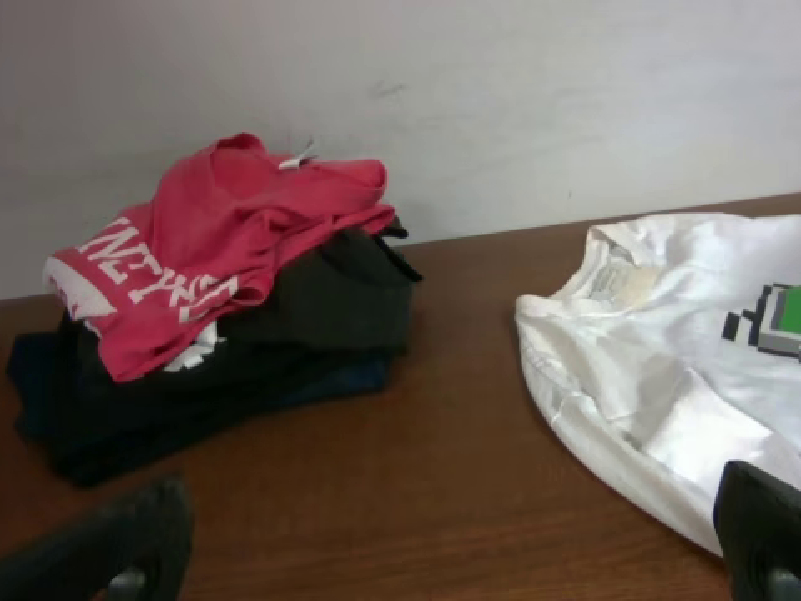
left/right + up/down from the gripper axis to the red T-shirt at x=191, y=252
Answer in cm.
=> left by 19.0 centimetres and down by 6.6 centimetres
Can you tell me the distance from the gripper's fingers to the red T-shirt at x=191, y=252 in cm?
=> roughly 35.3 centimetres
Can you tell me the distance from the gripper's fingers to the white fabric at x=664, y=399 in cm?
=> roughly 27.2 centimetres
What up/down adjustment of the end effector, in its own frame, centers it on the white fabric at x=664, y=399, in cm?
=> down by 12.9 centimetres
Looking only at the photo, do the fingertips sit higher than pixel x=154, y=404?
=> no
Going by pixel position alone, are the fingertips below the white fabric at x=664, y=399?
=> yes
